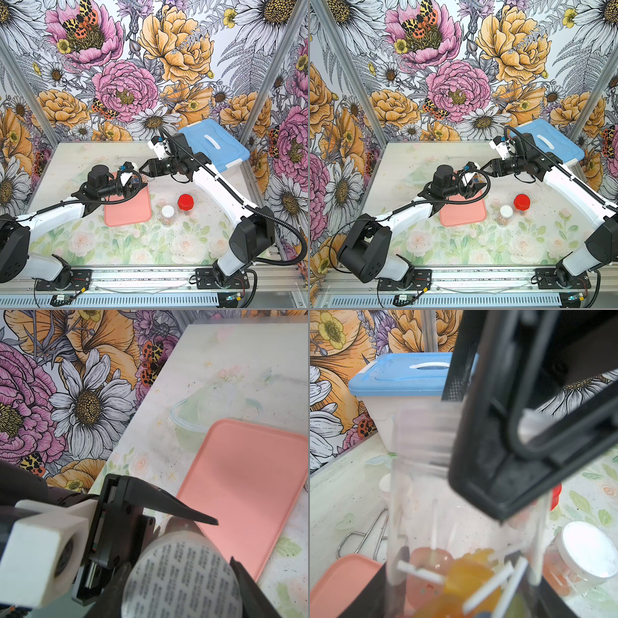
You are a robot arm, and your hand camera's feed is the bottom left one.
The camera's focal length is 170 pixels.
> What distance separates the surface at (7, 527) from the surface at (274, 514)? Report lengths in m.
0.340 metres
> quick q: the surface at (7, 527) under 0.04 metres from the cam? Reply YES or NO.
NO
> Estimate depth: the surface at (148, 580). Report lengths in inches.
3.0 inches
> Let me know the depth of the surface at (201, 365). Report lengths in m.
0.531 metres
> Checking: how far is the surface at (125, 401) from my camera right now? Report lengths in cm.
68.8 centimetres
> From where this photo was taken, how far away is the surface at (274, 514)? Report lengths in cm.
27.3 centimetres
